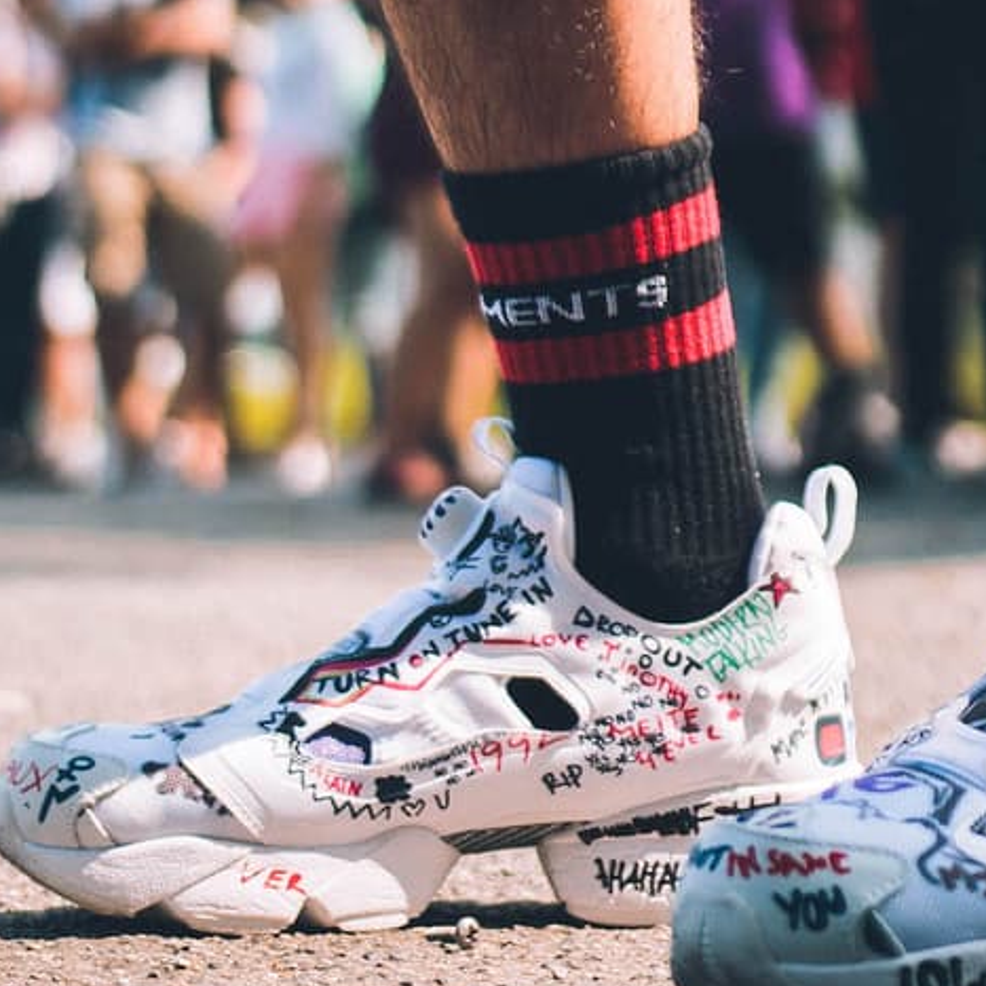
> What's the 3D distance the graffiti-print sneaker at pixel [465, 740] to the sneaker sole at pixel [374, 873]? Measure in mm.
54 millimetres
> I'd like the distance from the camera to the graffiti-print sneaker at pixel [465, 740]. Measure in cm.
148.7 centimetres
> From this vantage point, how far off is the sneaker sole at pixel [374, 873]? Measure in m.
1.491 metres
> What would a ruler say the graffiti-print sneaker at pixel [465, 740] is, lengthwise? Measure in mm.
286 millimetres
